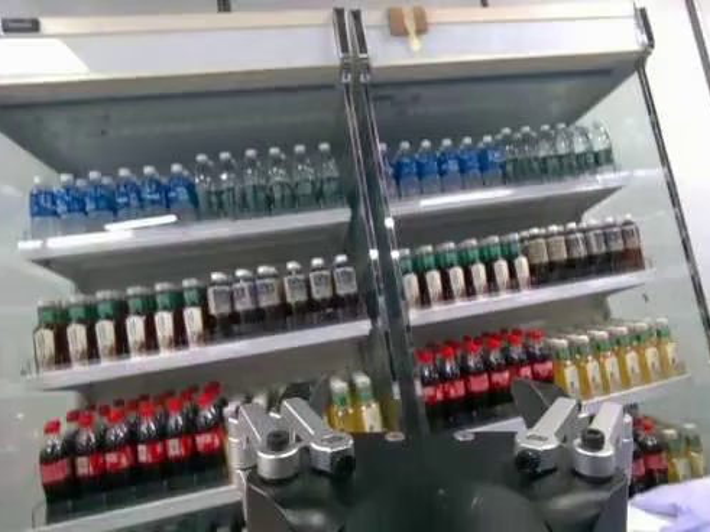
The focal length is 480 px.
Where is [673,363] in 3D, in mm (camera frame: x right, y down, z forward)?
(1024, 313, 1447)

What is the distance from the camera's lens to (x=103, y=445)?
1.229 meters

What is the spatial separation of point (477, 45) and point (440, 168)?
0.372 m

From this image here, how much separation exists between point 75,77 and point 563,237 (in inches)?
57.14

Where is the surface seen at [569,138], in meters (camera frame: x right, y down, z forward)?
(0.737, -0.440, 1.591)

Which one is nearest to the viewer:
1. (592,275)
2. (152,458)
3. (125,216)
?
(152,458)

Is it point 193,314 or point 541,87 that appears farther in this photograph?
point 541,87

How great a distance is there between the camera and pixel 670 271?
4.830 ft

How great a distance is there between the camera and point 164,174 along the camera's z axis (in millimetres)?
1507

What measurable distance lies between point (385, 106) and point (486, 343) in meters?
0.823

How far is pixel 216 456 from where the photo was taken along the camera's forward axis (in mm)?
1260

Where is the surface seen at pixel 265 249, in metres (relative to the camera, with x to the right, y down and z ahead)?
(-0.292, -0.054, 1.603)

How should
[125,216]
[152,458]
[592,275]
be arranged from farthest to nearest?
[592,275] > [125,216] > [152,458]

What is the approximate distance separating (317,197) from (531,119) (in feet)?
2.982

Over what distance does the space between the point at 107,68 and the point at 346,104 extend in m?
0.611

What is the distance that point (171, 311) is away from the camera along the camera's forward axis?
4.324 feet

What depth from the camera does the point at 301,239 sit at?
1559 millimetres

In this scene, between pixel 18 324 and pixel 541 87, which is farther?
pixel 541 87

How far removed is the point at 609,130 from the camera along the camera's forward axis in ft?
5.337

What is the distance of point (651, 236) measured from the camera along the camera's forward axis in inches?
59.80

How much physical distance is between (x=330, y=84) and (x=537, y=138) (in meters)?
0.720

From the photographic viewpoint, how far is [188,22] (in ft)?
4.211
